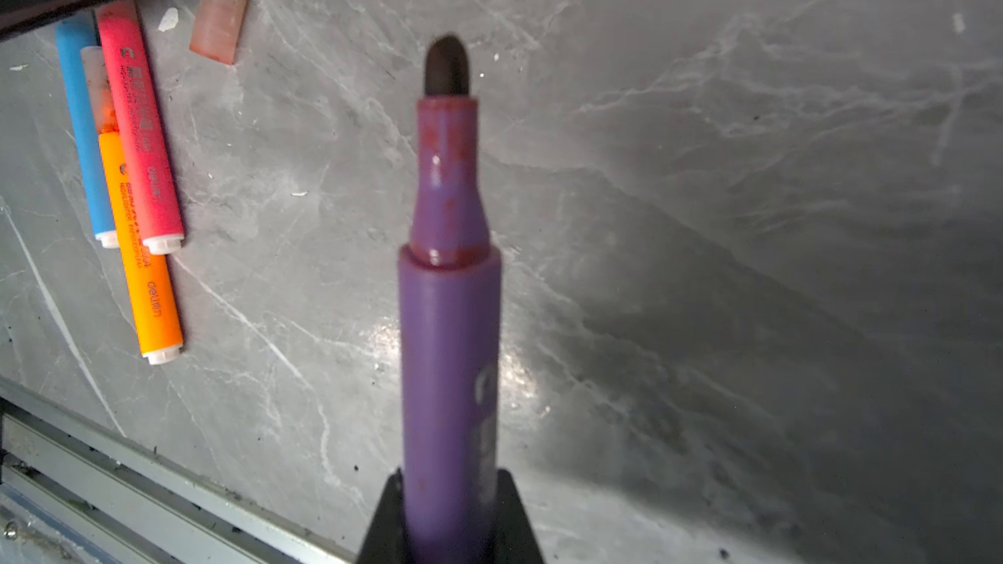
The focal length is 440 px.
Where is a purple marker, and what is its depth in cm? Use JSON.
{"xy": [447, 260], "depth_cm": 5.7}
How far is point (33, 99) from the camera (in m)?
0.24
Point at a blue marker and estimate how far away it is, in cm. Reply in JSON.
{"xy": [75, 37], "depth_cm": 20.4}
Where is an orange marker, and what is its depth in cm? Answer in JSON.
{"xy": [149, 287], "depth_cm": 19.3}
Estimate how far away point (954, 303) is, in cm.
9.9
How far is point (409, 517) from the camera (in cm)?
6.7
